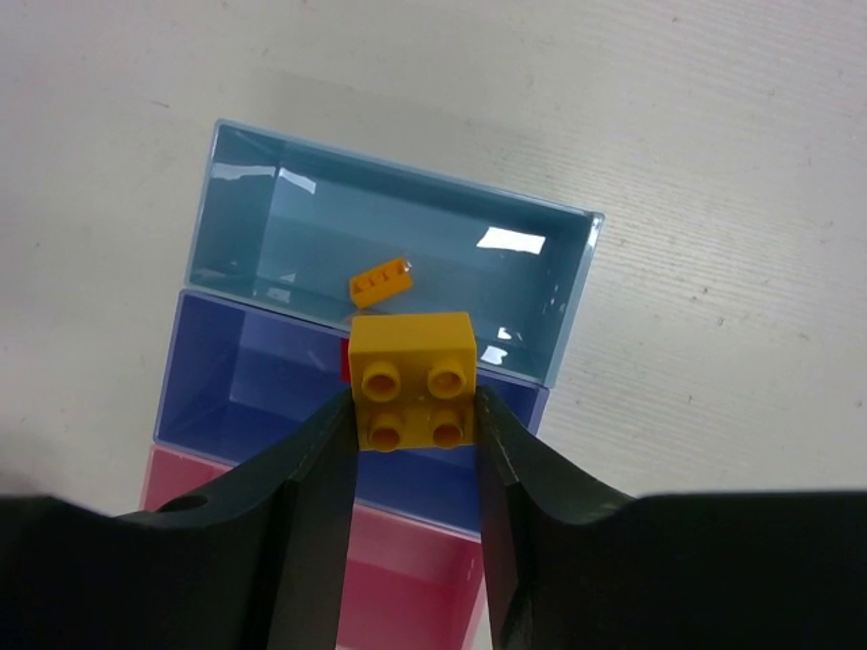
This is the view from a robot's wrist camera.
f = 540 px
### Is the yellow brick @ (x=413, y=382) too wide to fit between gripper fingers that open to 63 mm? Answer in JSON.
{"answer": false}

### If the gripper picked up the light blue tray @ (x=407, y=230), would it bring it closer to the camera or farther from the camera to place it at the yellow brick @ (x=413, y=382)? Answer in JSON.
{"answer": "closer"}

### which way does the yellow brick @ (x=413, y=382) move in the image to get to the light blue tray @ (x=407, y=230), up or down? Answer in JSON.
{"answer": "up"}

